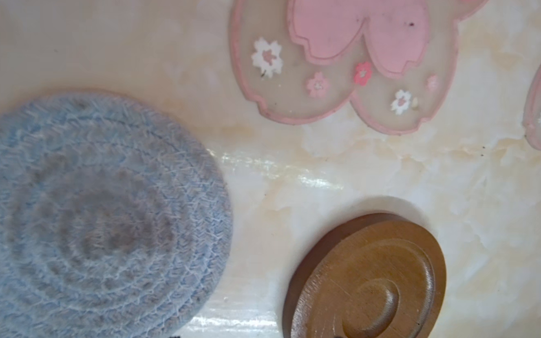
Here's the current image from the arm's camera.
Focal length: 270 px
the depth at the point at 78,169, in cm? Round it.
10 centimeters
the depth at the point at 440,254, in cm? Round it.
17 centimeters
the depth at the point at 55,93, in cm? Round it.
9 centimeters
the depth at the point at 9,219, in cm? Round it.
9 centimeters
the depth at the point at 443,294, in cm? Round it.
18 centimeters
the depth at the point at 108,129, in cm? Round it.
10 centimeters
